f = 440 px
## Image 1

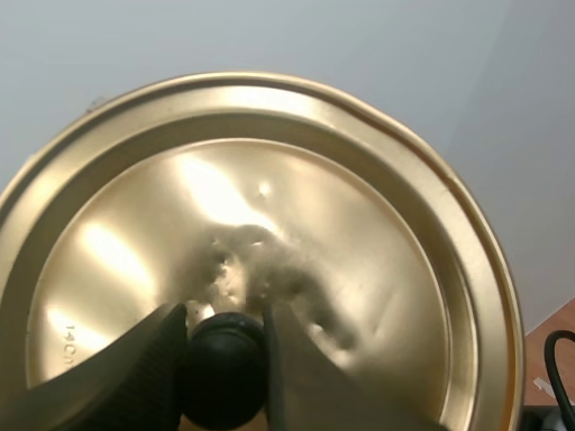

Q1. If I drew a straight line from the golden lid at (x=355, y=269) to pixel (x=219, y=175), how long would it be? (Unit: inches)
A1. 2.1

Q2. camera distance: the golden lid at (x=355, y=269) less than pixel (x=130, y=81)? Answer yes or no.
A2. yes

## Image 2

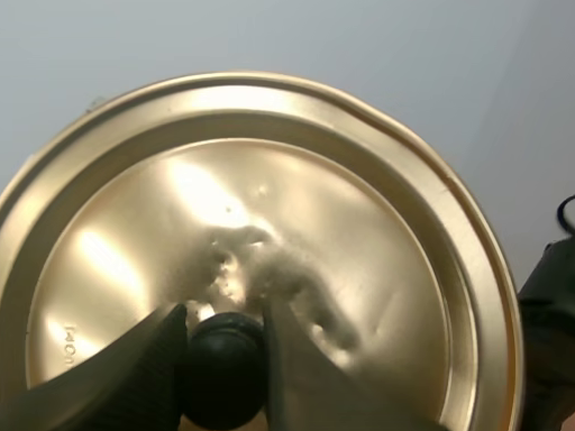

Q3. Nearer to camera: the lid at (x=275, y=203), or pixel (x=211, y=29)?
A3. lid at (x=275, y=203)

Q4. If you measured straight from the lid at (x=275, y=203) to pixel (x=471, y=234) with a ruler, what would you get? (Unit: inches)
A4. 2.4

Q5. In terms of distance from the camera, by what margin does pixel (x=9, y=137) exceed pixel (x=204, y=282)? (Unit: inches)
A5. 8.1

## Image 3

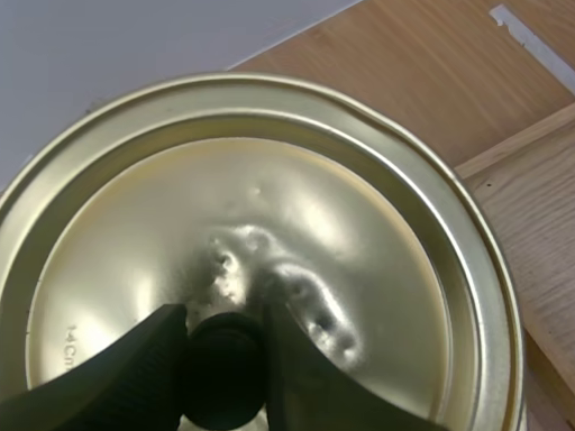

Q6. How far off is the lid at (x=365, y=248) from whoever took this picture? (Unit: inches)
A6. 5.6

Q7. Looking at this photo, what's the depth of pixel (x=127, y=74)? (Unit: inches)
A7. 12.3

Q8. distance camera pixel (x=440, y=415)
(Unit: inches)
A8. 5.4

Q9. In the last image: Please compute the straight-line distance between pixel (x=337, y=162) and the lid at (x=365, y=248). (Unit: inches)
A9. 1.2

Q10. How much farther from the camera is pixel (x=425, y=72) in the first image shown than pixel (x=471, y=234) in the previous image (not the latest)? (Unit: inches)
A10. 13.3

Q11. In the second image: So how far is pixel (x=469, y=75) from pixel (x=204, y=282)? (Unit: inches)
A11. 16.9

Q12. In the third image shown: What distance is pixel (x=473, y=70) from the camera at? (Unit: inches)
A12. 11.3

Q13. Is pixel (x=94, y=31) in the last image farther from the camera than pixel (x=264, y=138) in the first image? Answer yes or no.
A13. yes

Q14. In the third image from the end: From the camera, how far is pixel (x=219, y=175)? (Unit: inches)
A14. 5.5

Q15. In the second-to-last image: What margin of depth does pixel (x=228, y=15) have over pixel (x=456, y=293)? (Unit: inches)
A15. 9.2

